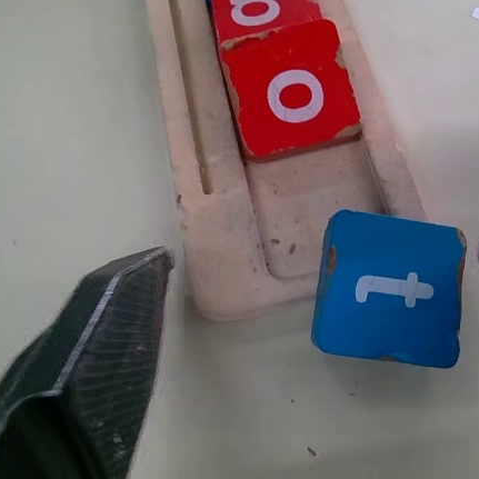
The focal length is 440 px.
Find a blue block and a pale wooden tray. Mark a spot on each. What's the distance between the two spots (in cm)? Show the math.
Blue block: at (388, 299), depth ~ 9.4 cm
Pale wooden tray: at (255, 217), depth ~ 11.2 cm
Gap across the image ~ 3.5 cm
Depth gap = 11.2 - 9.4 = 1.8 cm
Total distance = sqrt(gap across the image**2 + depth gap**2) = sqrt(3.5**2 + 1.8**2) = 3.9 cm
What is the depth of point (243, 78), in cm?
11.6
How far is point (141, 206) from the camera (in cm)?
11.6
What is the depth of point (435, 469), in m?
0.09
